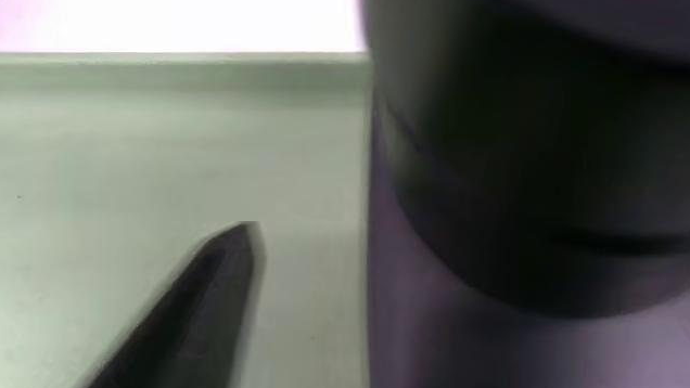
From the lens, pixel (x=100, y=261) is about 17.0 cm away.
A straight line from pixel (x=183, y=194) to pixel (x=264, y=358) would be 4.5 cm long.
The 3D distance between pixel (x=100, y=261) and pixel (x=205, y=127) comes to 4.1 cm.
As for pixel (x=205, y=127) and pixel (x=264, y=358), the farther away is pixel (x=205, y=127).
Between pixel (x=16, y=144) and pixel (x=269, y=346), the lens is nearest to pixel (x=269, y=346).
